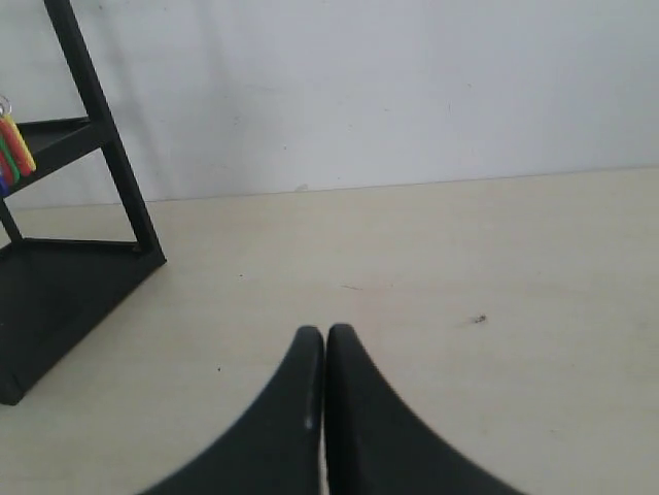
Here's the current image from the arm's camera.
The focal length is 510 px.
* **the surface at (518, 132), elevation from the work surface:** 5.9 cm.
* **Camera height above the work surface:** 28.6 cm.
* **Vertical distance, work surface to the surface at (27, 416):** 0.0 cm.
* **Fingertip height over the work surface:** 20.3 cm.
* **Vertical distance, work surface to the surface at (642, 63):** 12.6 cm.
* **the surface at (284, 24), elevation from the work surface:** 22.3 cm.
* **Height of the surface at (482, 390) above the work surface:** 0.0 cm.
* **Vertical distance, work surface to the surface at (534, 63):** 14.1 cm.
